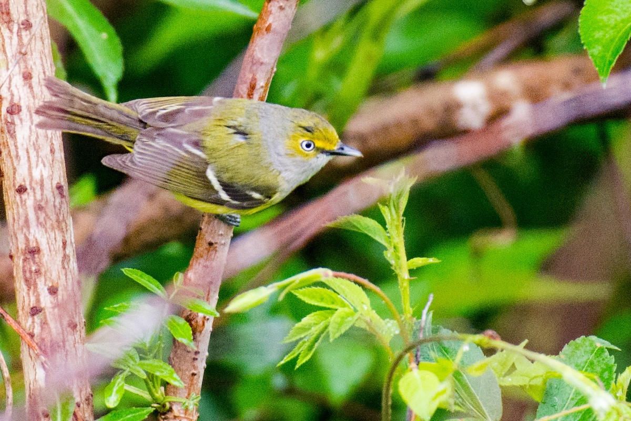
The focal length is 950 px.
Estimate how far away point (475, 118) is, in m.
0.448
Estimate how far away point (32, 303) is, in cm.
24.2
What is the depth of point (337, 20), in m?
0.404
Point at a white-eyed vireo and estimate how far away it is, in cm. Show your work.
Location: (202, 146)
Edge pixels: (38, 113), (358, 153)
Span in pixels = sqrt((358 - 38)^2 + (153 - 113)^2) = 322 px
True span ≈ 11.5 cm
Depth = focal length * true span / span in pixels = 950 * 11.5 / 322 = 33.9 cm
